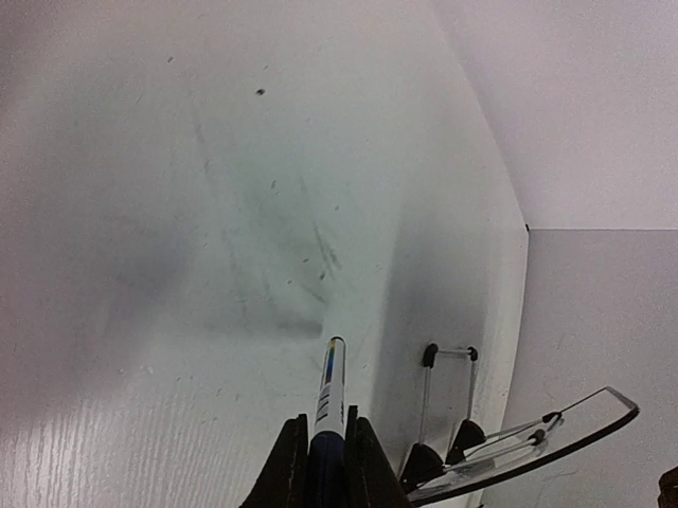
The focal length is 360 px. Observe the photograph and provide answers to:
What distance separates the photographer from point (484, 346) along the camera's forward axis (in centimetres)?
52.1

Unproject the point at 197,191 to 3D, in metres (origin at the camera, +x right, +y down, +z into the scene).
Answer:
(-0.060, -0.026, 0.154)

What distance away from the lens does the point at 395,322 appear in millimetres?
288

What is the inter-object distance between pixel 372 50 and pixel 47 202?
0.865 ft

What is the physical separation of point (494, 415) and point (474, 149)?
51.5 centimetres

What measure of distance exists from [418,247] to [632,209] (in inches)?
29.18

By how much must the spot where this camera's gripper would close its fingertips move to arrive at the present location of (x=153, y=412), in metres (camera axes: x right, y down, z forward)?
(-0.077, 0.019, 0.038)

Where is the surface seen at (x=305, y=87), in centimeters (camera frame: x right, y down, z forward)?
(-1.5, -9.9, 20.8)

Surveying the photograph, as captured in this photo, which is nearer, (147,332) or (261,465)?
(147,332)

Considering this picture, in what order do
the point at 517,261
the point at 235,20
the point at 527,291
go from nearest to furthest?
the point at 235,20 < the point at 517,261 < the point at 527,291

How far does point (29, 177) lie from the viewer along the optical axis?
0.096m

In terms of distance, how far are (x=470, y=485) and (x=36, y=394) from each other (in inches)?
11.03

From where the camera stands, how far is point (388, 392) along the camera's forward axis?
0.281 meters

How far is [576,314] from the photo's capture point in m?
0.756

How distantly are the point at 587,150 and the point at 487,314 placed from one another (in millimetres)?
392

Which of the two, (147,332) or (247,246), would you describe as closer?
(147,332)

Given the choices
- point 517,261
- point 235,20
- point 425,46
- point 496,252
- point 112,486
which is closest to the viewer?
point 112,486

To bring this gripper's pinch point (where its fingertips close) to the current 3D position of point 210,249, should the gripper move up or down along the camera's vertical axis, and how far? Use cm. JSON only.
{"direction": "up", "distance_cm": 5.1}

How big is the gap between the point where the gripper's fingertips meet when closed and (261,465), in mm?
117

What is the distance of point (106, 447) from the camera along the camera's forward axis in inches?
4.45

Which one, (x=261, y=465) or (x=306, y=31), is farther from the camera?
(x=306, y=31)

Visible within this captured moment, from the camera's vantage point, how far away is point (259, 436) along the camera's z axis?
0.177 m

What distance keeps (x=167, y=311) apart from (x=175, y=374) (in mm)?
28

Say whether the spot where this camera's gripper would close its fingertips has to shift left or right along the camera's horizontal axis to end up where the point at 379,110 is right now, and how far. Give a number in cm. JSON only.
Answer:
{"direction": "right", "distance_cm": 4.0}

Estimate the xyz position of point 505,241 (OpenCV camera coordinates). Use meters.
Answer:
(0.335, -0.011, 0.632)

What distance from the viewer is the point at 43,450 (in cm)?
9.2

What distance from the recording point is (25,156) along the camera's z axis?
9.4 centimetres
